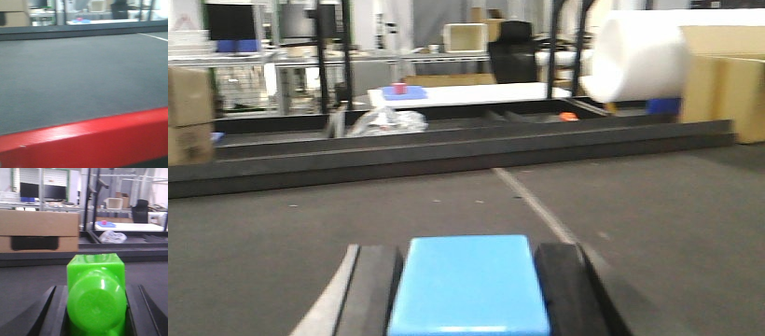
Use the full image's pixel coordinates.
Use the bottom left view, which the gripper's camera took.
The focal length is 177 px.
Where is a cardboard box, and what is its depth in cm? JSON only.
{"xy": [31, 231], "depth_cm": 90.0}
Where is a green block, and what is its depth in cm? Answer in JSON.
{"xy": [95, 301], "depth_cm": 8.0}
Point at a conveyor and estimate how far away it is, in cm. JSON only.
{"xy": [19, 283], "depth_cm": 76.6}
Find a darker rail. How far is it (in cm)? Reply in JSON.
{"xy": [145, 254], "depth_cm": 107.7}
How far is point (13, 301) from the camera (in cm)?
64.9
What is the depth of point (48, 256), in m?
0.930
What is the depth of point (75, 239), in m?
0.975
